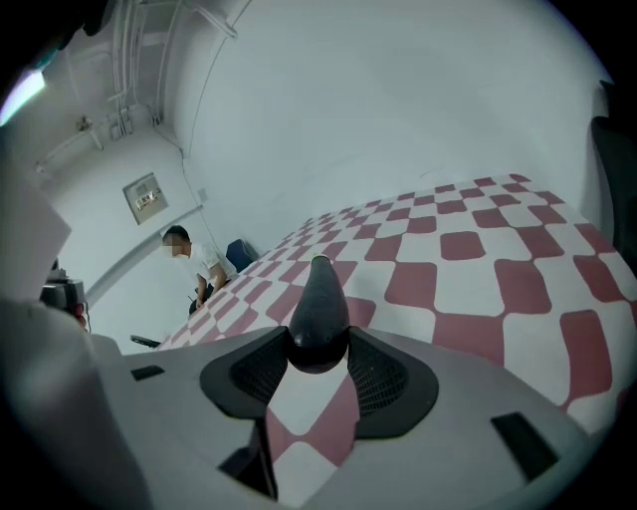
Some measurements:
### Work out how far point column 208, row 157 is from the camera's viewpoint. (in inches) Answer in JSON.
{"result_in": 38.3}

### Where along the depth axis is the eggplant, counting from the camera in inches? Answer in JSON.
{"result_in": 3.9}

